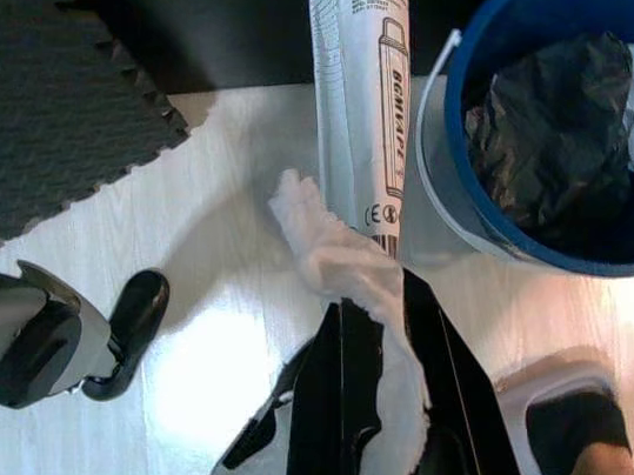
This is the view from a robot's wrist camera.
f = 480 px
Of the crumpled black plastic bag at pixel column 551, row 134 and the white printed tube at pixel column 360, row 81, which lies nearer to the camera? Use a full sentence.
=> Between the white printed tube at pixel column 360, row 81 and the crumpled black plastic bag at pixel column 551, row 134, the nearer to the camera turns out to be the white printed tube.
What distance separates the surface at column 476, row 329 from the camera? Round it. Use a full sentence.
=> The surface at column 476, row 329 is at a depth of 66 centimetres.
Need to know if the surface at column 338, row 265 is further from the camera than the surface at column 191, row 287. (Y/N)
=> N.
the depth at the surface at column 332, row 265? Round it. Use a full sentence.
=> The estimated depth of the surface at column 332, row 265 from the camera is 8 centimetres.
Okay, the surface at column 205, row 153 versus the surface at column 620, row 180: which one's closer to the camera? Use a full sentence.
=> The surface at column 205, row 153 and the surface at column 620, row 180 differ in depth, and the closer of them is the surface at column 620, row 180.
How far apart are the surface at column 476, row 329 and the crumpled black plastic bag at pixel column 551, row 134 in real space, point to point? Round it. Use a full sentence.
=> The real-world distance between the surface at column 476, row 329 and the crumpled black plastic bag at pixel column 551, row 134 is approximately 29 centimetres.
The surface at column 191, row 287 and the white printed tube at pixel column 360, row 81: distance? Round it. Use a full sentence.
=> Taking depth into account, the surface at column 191, row 287 and the white printed tube at pixel column 360, row 81 are 61 centimetres apart.
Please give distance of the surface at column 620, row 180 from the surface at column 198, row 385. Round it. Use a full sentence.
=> The estimated distance from the surface at column 198, row 385 to the surface at column 620, row 180 is 59 centimetres.
